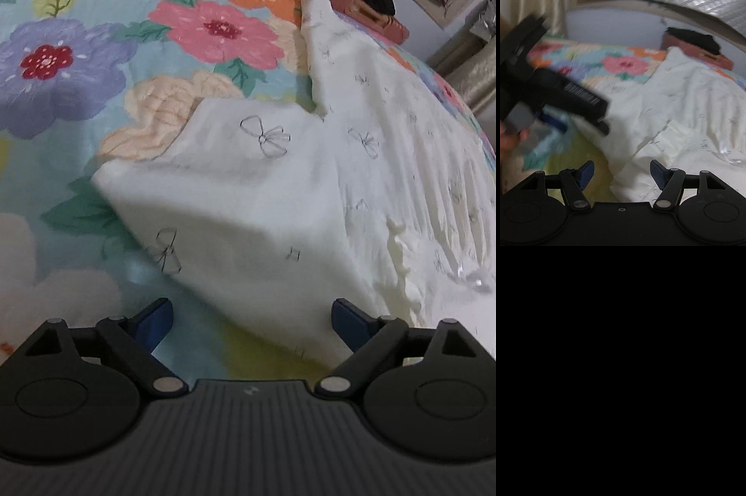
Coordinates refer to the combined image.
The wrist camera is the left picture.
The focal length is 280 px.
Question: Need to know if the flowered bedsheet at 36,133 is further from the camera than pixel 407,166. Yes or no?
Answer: no

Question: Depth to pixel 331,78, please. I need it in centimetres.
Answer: Maybe 29.0cm.

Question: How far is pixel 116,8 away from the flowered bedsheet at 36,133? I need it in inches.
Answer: Roughly 7.2in in a straight line.

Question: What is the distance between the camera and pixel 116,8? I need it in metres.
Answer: 0.191m or so.

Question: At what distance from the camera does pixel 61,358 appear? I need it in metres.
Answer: Approximately 0.062m.

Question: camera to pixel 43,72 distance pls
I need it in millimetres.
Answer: Close to 144mm.

